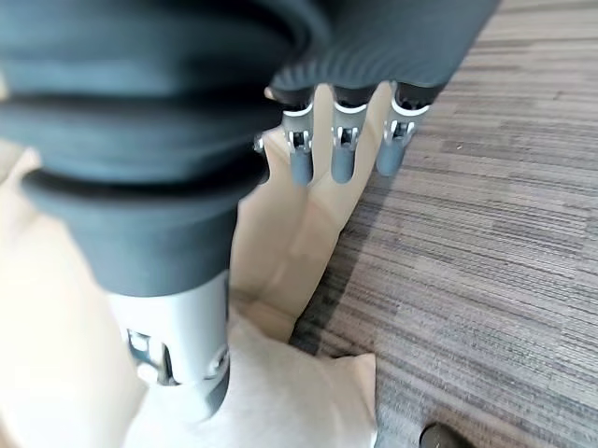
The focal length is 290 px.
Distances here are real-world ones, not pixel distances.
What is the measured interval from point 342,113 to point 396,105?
25 millimetres

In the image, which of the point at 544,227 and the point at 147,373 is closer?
the point at 147,373

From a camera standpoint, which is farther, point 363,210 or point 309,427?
point 363,210

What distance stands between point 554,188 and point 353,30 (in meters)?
0.643

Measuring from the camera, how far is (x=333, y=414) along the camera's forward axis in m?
0.330

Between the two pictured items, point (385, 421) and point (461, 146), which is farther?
point (461, 146)

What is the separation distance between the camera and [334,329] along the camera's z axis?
56.4 cm

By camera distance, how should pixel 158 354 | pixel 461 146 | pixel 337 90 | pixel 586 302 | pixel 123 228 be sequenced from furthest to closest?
pixel 461 146
pixel 586 302
pixel 337 90
pixel 158 354
pixel 123 228

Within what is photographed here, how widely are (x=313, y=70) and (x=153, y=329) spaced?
0.264 feet

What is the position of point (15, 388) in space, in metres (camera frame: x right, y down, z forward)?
(-0.257, 0.143, 0.277)

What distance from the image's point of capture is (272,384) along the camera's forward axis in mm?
257

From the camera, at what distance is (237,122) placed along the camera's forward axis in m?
0.056

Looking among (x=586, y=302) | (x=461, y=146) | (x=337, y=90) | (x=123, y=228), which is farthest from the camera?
(x=461, y=146)

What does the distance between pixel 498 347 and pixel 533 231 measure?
0.208 m

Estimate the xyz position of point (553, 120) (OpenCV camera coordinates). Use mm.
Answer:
(504, -222, 551)

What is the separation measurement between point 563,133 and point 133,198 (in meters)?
0.746

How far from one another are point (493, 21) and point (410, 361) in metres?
0.790

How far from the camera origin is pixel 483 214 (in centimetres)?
54.3

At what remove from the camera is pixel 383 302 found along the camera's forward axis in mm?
550

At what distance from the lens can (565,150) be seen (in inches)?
20.69

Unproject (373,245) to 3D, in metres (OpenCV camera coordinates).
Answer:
(0.180, 0.014, 0.605)

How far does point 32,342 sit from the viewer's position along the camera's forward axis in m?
0.291

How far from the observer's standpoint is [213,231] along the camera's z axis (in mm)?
71
